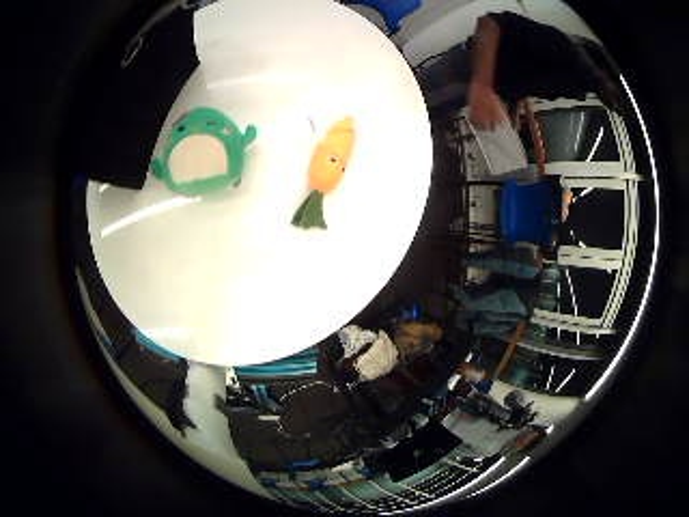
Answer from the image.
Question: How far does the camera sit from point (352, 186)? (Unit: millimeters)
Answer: 330 mm

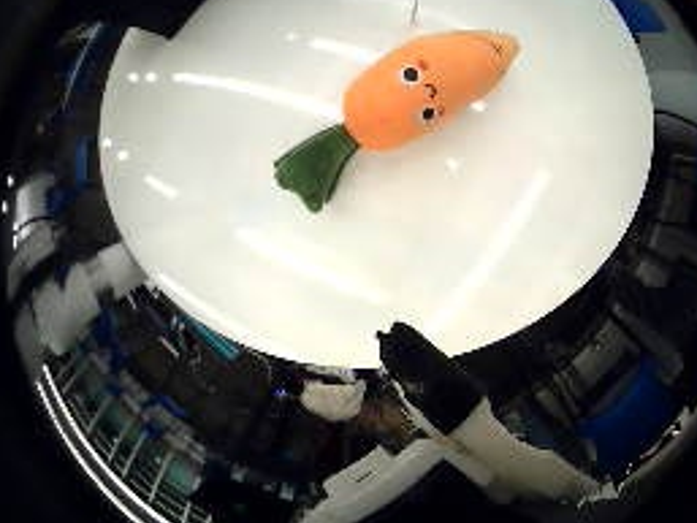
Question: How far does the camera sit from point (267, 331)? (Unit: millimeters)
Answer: 260 mm

